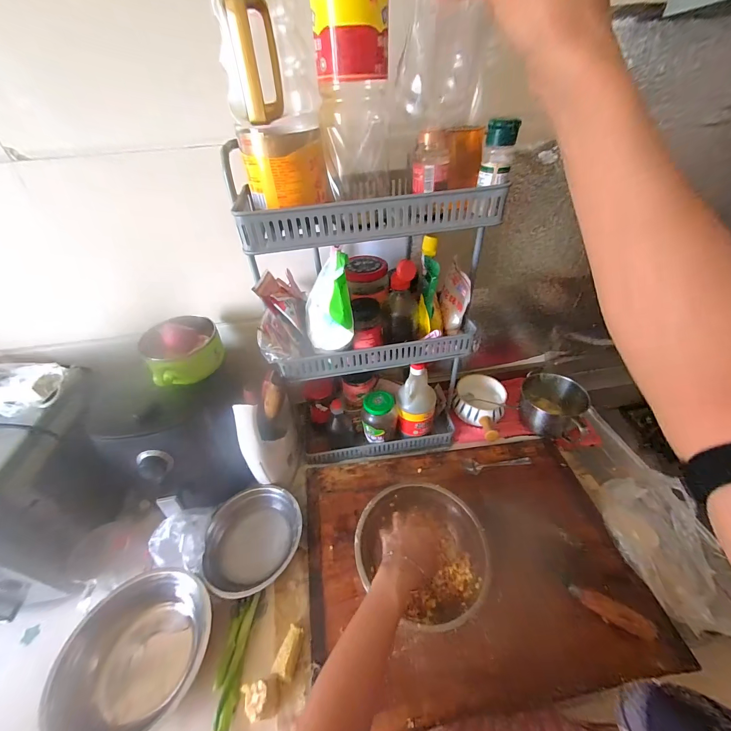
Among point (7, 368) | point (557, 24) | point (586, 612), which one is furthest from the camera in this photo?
point (7, 368)

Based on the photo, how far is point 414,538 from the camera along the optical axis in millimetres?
455

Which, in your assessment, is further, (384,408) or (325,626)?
(384,408)

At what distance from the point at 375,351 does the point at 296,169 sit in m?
0.28

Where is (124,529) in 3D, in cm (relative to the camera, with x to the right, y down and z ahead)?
(-47.5, 32.3, 62.4)

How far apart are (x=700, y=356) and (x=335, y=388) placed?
24.14 inches

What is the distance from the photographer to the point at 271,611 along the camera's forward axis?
53.3 centimetres

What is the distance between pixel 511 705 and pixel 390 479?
349mm

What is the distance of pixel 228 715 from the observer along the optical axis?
0.45 meters

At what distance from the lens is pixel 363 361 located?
0.54 metres

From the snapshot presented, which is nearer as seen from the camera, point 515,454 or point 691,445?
point 691,445

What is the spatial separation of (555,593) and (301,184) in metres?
0.71

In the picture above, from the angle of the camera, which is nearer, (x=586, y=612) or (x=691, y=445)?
(x=691, y=445)

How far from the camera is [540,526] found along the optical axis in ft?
1.90

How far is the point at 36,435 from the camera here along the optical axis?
522 mm

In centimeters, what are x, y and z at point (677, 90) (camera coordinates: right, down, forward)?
(45.7, -40.2, 46.5)

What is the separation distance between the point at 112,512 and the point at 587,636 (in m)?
0.84

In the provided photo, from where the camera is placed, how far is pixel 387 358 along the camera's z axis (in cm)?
54.7

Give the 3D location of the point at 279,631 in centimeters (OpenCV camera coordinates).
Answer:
(-14.0, 43.2, 51.7)

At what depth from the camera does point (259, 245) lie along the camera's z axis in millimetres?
385

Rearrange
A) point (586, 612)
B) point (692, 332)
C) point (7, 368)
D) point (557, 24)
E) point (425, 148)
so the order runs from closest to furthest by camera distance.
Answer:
point (557, 24) → point (692, 332) → point (425, 148) → point (586, 612) → point (7, 368)

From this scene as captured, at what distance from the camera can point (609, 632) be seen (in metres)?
0.46

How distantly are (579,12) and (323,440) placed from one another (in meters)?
0.72
